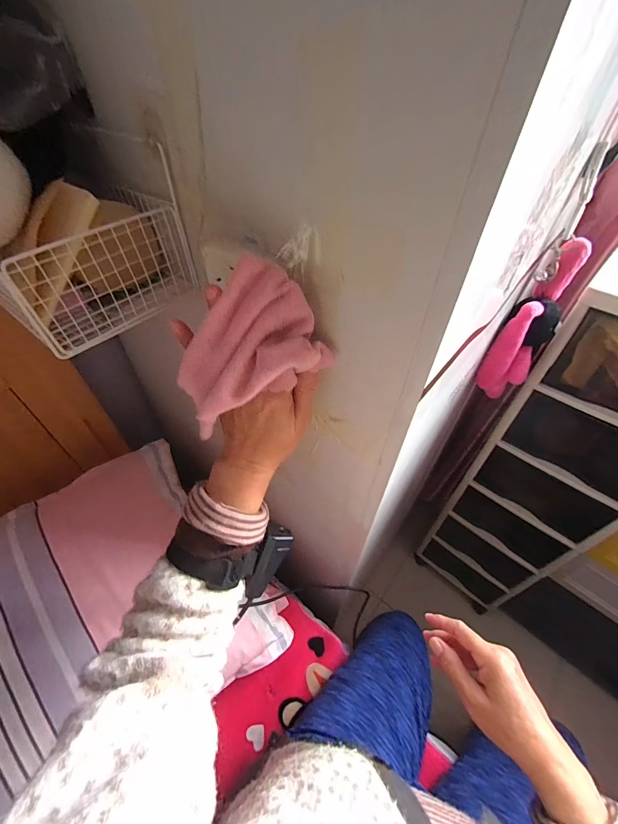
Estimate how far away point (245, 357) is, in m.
0.215
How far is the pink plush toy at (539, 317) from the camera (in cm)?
47.3
